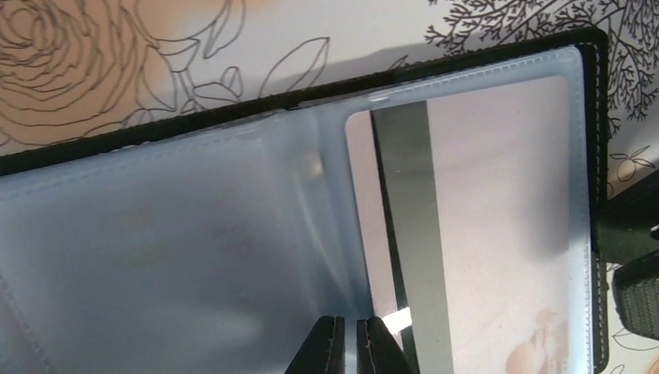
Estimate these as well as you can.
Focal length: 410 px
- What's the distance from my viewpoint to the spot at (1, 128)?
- around 3.1 in
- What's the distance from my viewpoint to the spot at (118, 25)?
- around 3.1 in
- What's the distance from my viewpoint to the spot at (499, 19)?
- around 3.7 in
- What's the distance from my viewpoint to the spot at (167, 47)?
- around 3.2 in
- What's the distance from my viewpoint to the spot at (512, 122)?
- around 3.7 in
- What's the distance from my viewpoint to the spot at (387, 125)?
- around 3.4 in
